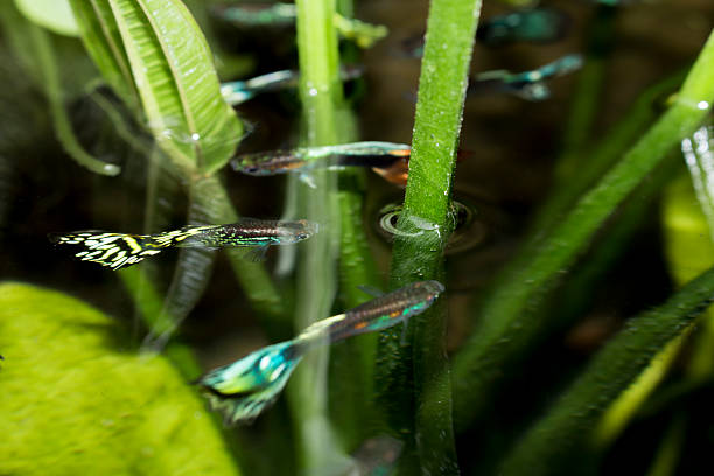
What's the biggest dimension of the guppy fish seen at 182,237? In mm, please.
34 millimetres
